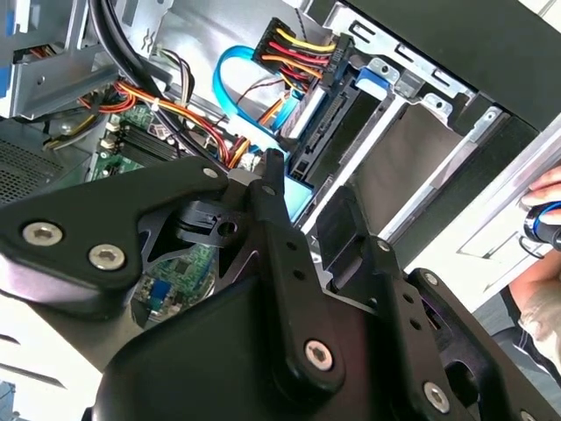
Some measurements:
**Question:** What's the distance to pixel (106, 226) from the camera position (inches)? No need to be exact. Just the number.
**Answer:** 3

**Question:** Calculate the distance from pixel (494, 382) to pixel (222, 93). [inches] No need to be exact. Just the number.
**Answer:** 6

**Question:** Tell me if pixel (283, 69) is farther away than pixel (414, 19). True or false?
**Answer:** True.

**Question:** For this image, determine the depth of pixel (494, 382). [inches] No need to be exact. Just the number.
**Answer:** 3

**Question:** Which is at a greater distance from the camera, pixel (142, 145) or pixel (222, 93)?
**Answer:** pixel (142, 145)

